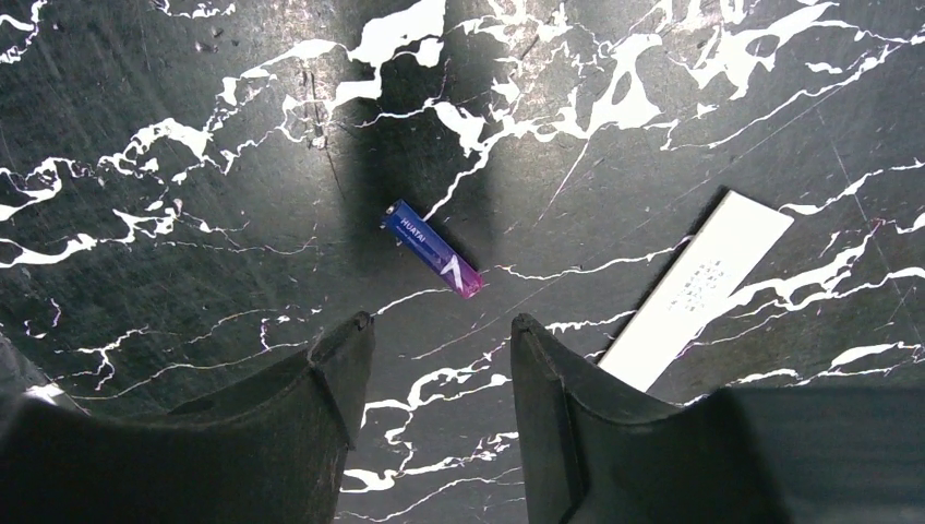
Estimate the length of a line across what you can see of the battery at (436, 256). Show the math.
Physical span ~ 4.3 cm
Edge pixels: (387, 208), (474, 293)
Span in pixels = sqrt((474 - 387)**2 + (293 - 208)**2) = 122 px
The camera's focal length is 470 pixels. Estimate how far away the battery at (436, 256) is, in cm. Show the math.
Depth = focal length * physical span / span in pixels = 470 * 4.3 / 122 = 16.6 cm
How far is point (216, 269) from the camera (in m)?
0.17
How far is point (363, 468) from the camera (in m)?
0.24
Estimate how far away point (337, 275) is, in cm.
17.4
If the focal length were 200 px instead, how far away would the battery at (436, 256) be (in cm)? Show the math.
Depth = focal length * physical span / span in pixels = 200 * 4.3 / 122 = 7.0 cm
